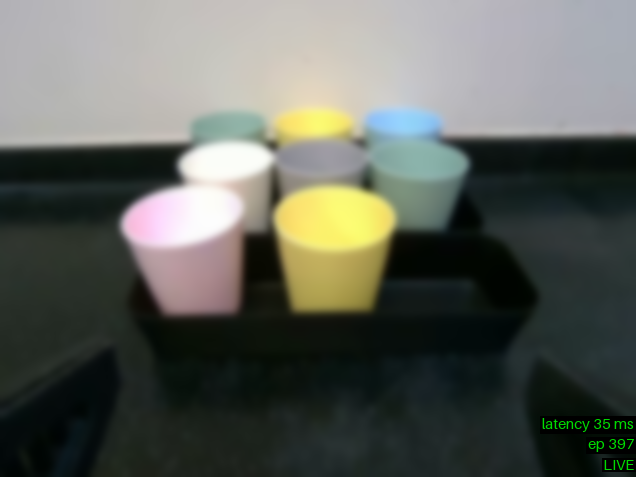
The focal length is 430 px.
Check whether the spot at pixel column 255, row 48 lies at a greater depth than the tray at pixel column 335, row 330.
yes
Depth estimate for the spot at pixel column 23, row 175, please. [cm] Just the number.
47.1
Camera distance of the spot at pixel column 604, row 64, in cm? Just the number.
45.3
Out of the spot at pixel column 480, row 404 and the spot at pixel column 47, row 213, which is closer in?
spot at pixel column 480, row 404
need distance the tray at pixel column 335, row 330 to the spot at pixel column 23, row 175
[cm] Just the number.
42.2
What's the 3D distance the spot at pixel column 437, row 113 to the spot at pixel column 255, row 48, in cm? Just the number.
20.5
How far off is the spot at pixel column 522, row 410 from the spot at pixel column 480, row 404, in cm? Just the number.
2.3
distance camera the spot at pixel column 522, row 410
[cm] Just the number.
25.1
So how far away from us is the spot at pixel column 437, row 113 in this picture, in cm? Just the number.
47.1
